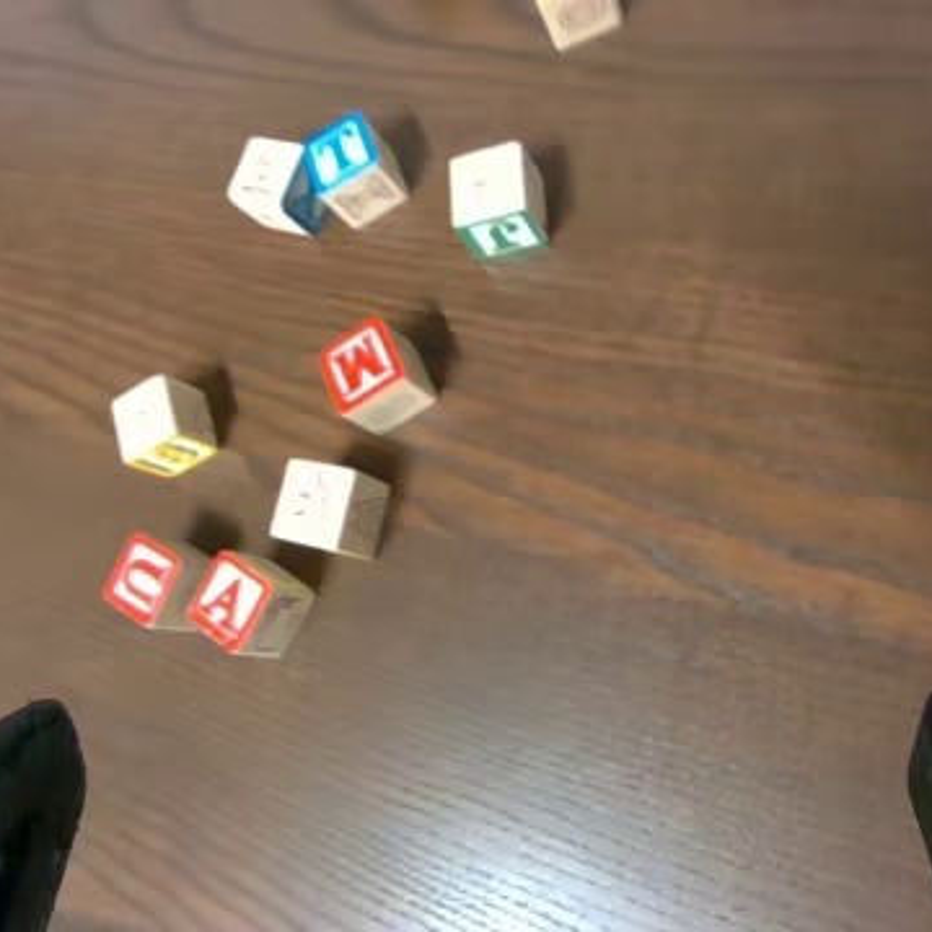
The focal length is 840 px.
Scrolling through this picture from its lower end, which of the red-faced block at (156,570) or the dragonfly-marked cube at (350,164) do you come across first? the red-faced block
With the photo rotated by two full turns, is the green-marked cube at (495,179) to the left or right of the red-faced block at (156,570)? right
If the green-marked cube at (495,179) were nudged slightly to the right in the image, would the gap between it and the dragonfly-marked cube at (350,164) in the photo shrink? no
After rotating this photo by 360 degrees, is the red-faced block at (156,570) to the left or right of the dragonfly-marked cube at (350,164)? left
